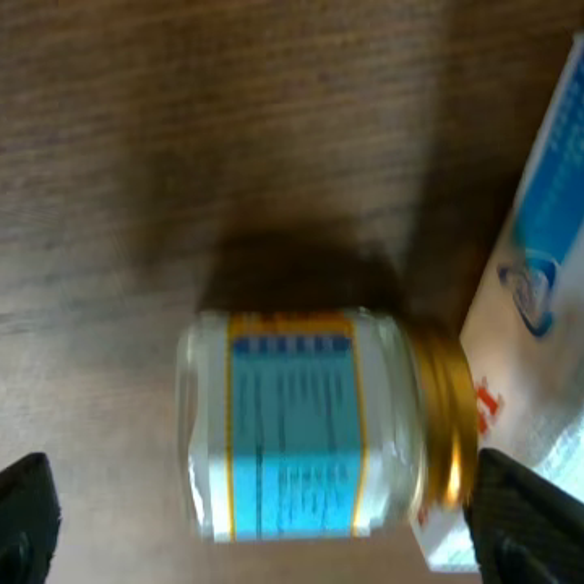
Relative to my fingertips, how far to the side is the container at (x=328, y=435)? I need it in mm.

right: 10 millimeters

